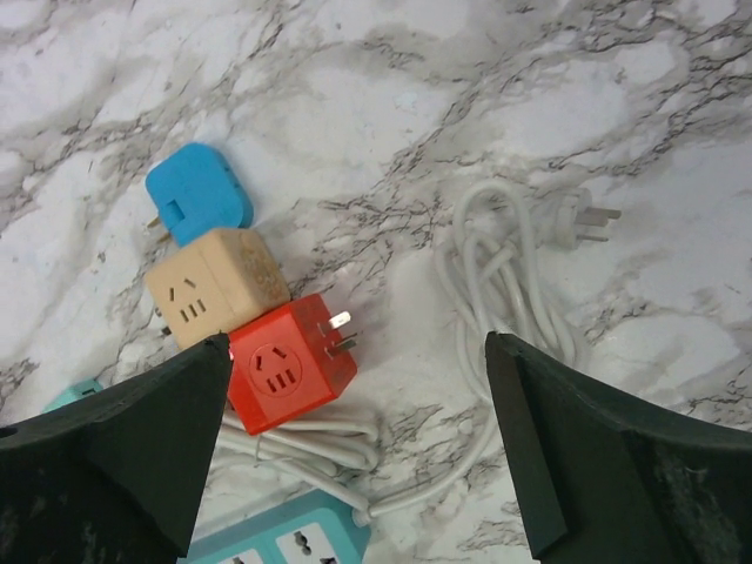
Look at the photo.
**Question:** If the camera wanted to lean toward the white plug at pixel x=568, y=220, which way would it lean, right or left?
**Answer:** right

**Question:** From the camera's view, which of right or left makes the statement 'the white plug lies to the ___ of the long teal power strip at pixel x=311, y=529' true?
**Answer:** right

